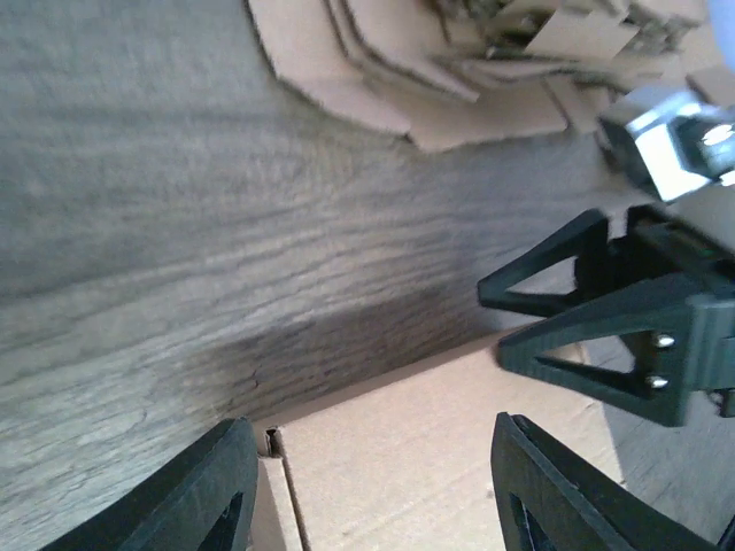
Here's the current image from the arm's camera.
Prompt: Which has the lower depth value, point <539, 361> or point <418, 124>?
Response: Point <539, 361>.

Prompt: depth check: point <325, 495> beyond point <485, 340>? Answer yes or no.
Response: No.

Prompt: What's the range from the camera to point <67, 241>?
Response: Roughly 167 millimetres.

